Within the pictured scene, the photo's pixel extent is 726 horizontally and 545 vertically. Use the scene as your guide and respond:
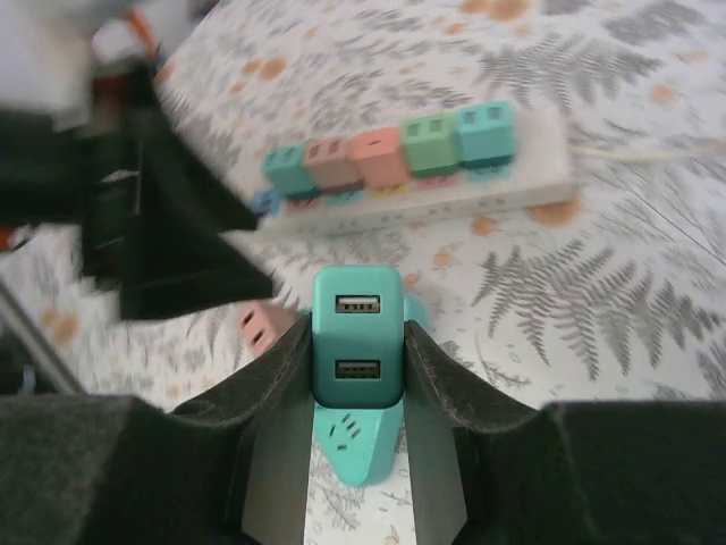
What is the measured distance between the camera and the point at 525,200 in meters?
0.352

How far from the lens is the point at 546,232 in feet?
1.147

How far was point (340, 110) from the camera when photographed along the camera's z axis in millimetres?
497

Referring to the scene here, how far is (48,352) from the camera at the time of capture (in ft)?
1.650

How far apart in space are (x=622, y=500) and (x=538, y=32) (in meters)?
0.507

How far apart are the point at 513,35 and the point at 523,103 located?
94mm

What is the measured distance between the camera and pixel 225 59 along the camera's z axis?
0.635m

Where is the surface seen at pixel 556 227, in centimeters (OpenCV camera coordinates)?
(15.0, -3.4, 34.8)

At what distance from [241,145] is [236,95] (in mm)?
96

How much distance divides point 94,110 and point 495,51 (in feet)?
1.293

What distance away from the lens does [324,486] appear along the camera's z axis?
57 millimetres

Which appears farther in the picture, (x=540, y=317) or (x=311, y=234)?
(x=311, y=234)

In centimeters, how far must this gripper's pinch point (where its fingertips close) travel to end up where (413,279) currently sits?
22.9

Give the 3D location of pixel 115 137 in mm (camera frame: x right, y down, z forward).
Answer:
(-104, -55, 183)

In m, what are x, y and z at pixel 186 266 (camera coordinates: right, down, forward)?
(-0.093, -0.002, 0.231)

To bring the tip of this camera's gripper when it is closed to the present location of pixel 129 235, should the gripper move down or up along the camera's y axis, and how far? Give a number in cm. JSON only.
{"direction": "up", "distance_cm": 3.5}

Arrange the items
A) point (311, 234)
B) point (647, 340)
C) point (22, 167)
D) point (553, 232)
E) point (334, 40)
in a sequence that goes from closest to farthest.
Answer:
point (22, 167) < point (647, 340) < point (553, 232) < point (311, 234) < point (334, 40)

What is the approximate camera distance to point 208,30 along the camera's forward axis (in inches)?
27.24

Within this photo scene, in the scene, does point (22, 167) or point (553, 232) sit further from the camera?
point (553, 232)

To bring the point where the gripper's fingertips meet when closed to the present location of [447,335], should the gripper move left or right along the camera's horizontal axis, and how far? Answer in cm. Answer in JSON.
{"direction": "right", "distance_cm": 6.5}

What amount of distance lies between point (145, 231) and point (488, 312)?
0.791 feet

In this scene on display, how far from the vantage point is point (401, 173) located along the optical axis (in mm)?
369

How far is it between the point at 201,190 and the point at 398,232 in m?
0.180

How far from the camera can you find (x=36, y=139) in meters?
0.193

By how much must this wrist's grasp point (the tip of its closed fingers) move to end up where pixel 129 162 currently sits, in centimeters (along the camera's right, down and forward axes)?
(-9.6, -6.4, 3.5)

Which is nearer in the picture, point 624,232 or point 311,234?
point 624,232

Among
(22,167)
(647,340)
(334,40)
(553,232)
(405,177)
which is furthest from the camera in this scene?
(334,40)
